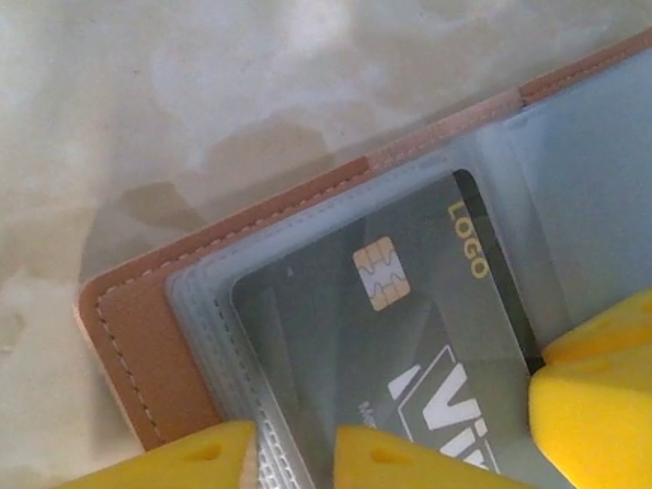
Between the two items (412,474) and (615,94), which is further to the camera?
(615,94)

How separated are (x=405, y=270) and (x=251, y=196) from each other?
30mm

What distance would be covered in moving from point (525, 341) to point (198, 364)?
2.60 inches

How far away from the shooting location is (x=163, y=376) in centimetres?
9.0

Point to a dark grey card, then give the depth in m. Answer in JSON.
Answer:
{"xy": [423, 325], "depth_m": 0.107}

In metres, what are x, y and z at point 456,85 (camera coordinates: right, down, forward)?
(0.028, -0.034, 0.129)

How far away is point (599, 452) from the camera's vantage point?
10.0 cm

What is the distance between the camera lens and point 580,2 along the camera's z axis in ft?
0.495

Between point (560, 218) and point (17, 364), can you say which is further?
point (560, 218)

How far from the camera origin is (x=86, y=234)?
3.58 inches

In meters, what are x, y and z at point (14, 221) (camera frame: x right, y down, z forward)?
(-0.047, -0.004, 0.086)

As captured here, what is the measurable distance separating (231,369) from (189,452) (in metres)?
0.015

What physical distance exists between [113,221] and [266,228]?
0.025 meters

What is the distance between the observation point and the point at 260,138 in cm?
10.6

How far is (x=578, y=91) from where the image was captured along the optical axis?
134 mm

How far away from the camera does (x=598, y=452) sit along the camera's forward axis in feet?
0.331

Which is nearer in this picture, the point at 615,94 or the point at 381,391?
the point at 381,391

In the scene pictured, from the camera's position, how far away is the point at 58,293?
8.9 cm
